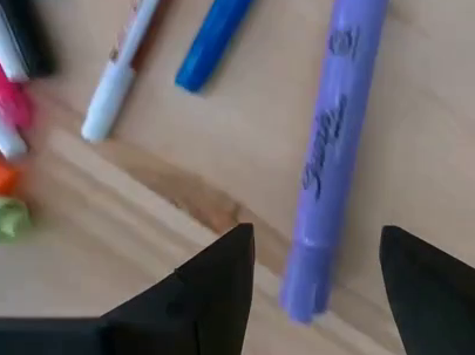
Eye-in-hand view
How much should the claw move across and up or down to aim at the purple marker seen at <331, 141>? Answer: Right: 0.4 cm and up: 2.4 cm.
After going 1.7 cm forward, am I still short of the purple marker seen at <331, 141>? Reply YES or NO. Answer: YES.
